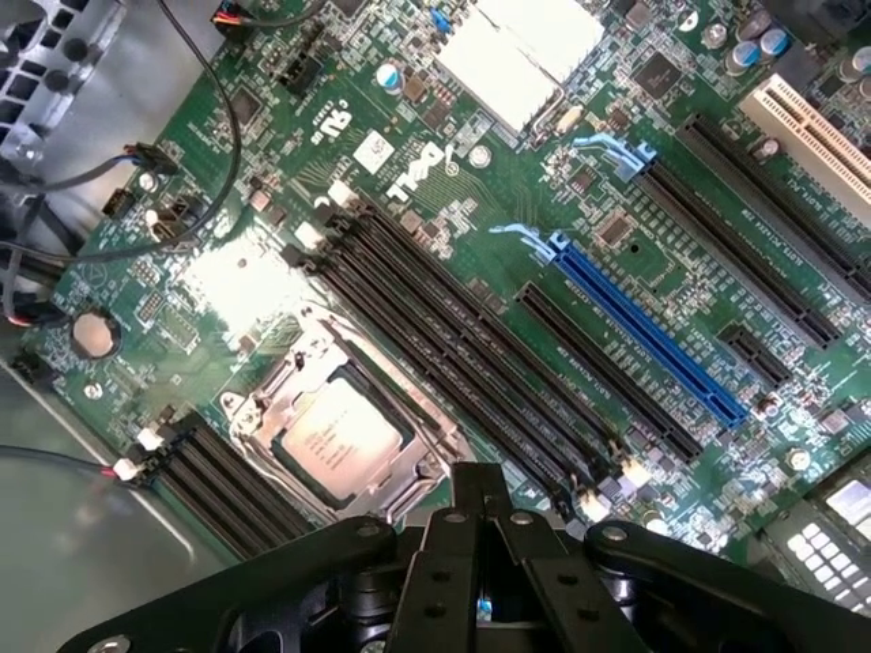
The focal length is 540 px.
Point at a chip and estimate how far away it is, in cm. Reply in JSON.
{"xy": [658, 75], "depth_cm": 18.7}
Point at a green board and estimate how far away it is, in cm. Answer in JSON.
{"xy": [185, 309], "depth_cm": 23.5}
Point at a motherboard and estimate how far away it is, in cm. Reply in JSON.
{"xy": [564, 223], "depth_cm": 20.1}
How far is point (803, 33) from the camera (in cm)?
17.4
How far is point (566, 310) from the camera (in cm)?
20.6
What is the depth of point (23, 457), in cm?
22.2
